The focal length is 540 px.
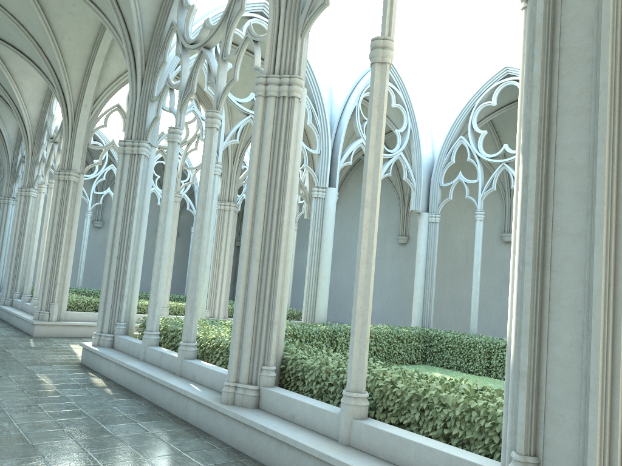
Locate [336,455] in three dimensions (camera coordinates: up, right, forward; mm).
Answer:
(-1790, 207, 4319)

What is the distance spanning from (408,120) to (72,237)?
9.25 meters

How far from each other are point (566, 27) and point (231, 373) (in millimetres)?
4499

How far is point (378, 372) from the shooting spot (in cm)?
526

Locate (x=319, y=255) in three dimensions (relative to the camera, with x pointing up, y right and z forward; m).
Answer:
(-0.51, 0.20, 12.49)

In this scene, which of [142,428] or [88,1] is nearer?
[142,428]

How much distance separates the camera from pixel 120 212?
9657mm

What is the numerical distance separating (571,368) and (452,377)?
345 inches

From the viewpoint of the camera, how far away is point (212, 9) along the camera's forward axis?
11113 mm

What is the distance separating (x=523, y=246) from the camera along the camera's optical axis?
3425mm

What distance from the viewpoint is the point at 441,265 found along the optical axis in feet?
64.9

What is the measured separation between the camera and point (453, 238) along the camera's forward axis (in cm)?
1952

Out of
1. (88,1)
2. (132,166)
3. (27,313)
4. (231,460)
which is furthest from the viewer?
(27,313)

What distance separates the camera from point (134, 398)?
286 inches

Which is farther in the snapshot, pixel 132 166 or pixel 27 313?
pixel 27 313

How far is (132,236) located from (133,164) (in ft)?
4.29

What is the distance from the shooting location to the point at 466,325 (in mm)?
18621

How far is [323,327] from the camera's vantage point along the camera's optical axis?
11.4 meters

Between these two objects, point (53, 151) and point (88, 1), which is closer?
point (88, 1)

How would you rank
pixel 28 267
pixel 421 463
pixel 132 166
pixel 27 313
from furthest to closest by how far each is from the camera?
pixel 28 267 → pixel 27 313 → pixel 132 166 → pixel 421 463

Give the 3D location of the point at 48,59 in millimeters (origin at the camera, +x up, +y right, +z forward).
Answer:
(4309, -6505, 13338)

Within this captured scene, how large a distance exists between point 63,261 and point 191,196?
54.0ft

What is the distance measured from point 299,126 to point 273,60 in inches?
32.1
